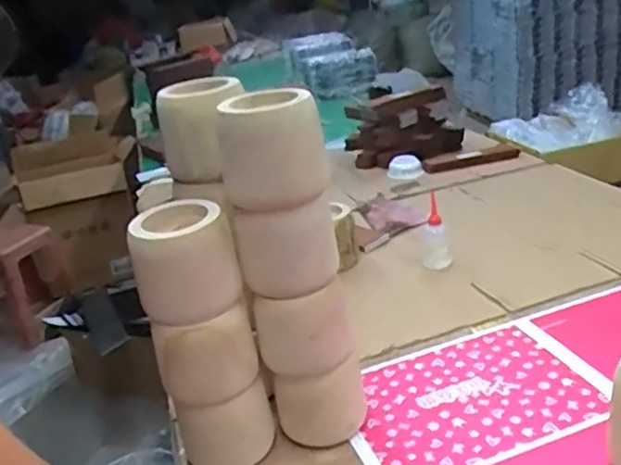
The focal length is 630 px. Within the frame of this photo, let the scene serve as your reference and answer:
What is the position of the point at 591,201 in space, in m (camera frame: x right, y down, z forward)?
(0.675, -0.074, 1.514)

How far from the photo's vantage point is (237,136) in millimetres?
815

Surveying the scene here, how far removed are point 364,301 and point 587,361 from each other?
536 millimetres

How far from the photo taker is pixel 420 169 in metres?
2.050

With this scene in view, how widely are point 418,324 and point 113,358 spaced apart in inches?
42.30

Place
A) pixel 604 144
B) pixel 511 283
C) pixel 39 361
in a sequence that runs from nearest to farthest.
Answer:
1. pixel 511 283
2. pixel 604 144
3. pixel 39 361

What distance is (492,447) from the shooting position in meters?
0.915

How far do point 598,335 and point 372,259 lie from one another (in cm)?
56.2

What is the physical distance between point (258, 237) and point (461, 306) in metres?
0.734

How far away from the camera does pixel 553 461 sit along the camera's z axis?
0.868 meters

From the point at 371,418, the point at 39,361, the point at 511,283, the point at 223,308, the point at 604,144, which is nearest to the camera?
the point at 223,308

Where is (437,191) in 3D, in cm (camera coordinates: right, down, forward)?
(37.6, -12.2, 186.1)

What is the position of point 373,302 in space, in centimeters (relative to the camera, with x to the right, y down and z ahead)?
(14.6, 16.4, 147.5)

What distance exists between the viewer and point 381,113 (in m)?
2.049

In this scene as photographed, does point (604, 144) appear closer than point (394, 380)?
No

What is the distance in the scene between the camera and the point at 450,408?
1007mm

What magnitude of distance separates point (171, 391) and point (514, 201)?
43.61 inches

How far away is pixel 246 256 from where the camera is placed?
868 millimetres

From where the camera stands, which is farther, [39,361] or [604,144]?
[39,361]

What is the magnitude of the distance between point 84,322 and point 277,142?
1675 millimetres

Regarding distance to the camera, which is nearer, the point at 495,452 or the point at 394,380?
the point at 495,452

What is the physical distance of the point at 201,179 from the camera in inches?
39.57

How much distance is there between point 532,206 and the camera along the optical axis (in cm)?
160.5
